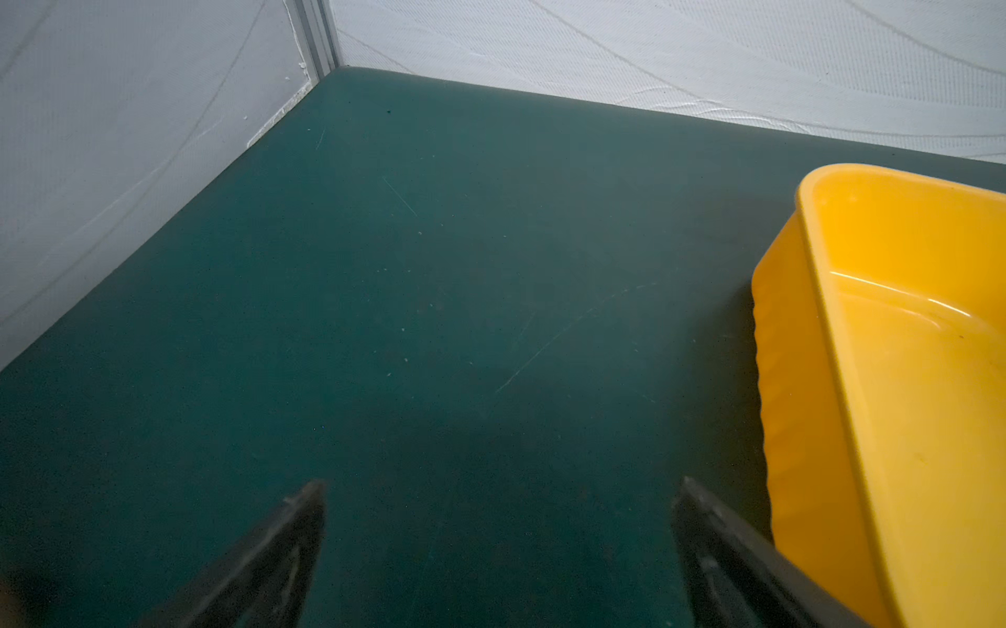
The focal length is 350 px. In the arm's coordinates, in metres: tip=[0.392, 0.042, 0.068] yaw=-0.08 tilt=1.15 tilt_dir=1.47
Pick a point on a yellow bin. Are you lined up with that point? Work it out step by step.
Yellow bin: pixel (878, 284)
Going straight down, the gripper lands at: (488, 540)
Error right in the picture ≈ 0.242 m
Error up in the picture ≈ 0.123 m
Picture right, in the arm's axes = (cos(yaw), sin(yaw)) = (cos(-0.08), sin(-0.08)) = (0.997, -0.080)
Picture up, in the arm's axes = (-sin(yaw), cos(yaw)) = (0.080, 0.997)
Move = error right * picture right + error up * picture up = 0.242 * (0.997, -0.080) + 0.123 * (0.080, 0.997) = (0.251, 0.103) m
Goal = tip + move = (0.392, 0.042) + (0.251, 0.103) = (0.643, 0.145) m
Length of the move = sqrt(0.251^2 + 0.103^2) = 0.271 m
Lined up (within 0.02 m)? 0.271 >= 0.02, so no
